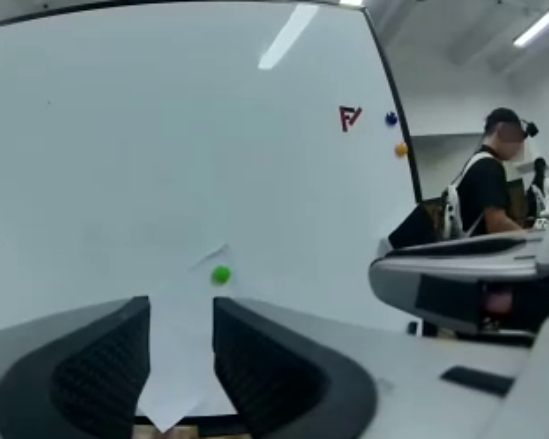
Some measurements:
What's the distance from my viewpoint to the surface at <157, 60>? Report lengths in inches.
Close to 17.8 inches.

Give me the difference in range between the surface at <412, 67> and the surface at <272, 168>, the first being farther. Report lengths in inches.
Something like 150.4 inches.

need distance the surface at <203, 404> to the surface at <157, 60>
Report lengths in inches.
~27.5 inches

